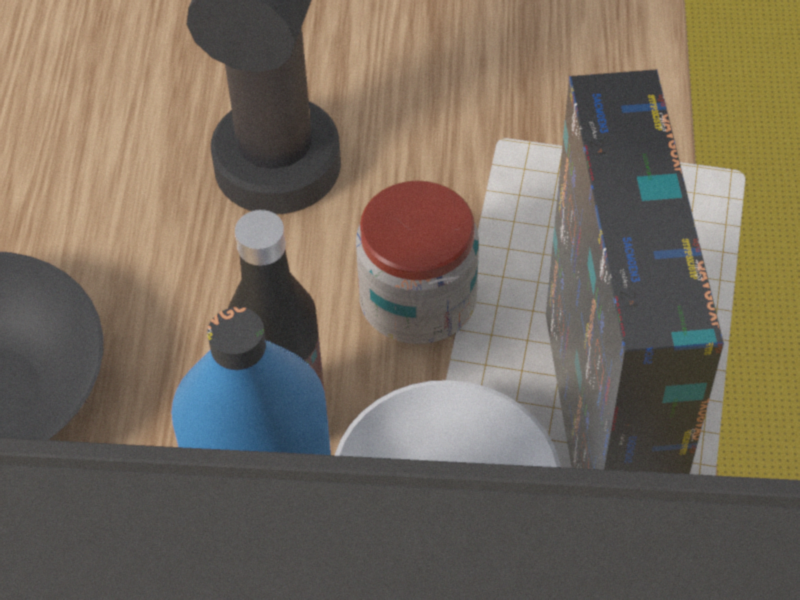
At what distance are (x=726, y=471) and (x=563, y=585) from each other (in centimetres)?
145.3

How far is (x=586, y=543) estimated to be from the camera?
2.252ft

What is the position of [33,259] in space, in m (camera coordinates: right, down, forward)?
(-0.273, -0.030, 1.227)

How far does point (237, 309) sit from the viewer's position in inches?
34.81

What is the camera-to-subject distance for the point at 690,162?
1340 millimetres

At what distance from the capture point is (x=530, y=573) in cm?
71.3

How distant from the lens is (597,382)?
1.024m

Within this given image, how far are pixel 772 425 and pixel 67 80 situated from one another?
1141 millimetres

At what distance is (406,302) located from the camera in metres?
1.192

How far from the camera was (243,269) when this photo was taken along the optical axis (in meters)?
1.036

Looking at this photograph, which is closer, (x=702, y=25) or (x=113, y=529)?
(x=113, y=529)

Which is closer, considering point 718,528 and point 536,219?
point 718,528

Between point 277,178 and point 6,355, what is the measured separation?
0.812 ft

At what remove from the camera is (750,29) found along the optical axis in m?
2.577

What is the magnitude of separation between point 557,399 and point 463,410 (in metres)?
0.078

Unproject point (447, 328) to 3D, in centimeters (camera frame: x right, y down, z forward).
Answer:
(3.5, 2.1, 122.8)

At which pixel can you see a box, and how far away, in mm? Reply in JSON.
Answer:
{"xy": [628, 284], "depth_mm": 943}
